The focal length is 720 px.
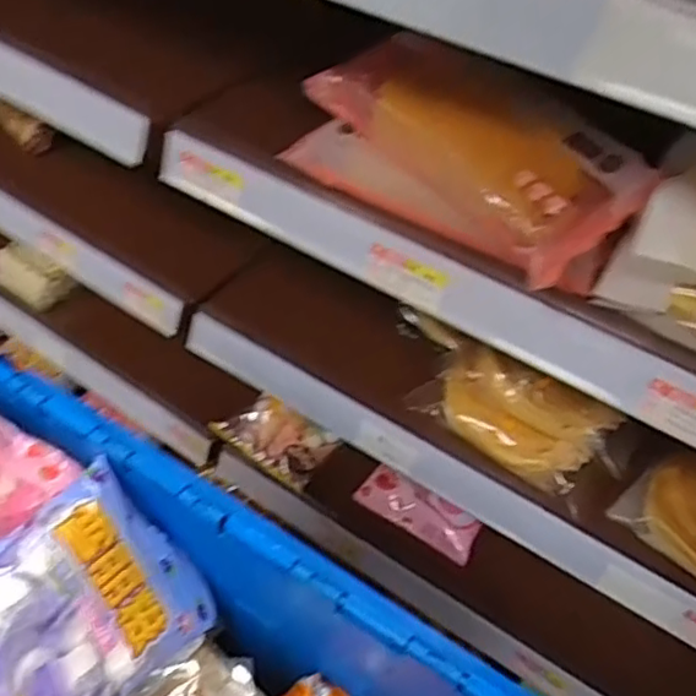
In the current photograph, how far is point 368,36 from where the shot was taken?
50.5 centimetres

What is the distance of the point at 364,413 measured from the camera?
2.336 feet

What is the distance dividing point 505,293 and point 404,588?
21.53 inches

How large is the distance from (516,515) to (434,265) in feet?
0.890

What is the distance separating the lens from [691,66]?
34.0 centimetres

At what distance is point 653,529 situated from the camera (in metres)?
0.619

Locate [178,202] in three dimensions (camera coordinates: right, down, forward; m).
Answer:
(-0.154, -0.132, 0.654)

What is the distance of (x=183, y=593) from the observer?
55.9 centimetres

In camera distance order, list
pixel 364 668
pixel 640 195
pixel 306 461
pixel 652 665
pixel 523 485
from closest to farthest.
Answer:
pixel 640 195, pixel 364 668, pixel 523 485, pixel 652 665, pixel 306 461

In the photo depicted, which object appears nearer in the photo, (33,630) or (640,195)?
(640,195)

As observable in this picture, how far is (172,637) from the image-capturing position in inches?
20.87

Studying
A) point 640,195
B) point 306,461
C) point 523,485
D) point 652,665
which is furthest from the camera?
point 306,461

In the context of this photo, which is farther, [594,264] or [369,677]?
[369,677]

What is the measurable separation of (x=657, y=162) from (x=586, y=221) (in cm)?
6.5

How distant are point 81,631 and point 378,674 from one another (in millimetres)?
214

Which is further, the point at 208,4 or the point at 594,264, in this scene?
the point at 208,4

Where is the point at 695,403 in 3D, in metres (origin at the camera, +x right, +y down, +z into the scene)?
(0.218, 0.035, 0.450)

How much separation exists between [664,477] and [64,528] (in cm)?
49.8

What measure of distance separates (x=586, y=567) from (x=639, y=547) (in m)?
0.049

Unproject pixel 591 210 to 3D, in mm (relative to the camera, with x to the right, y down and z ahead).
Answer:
(144, -82, 427)

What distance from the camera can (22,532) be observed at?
0.500 meters

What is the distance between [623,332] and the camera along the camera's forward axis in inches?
18.15

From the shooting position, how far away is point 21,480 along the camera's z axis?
0.538 metres
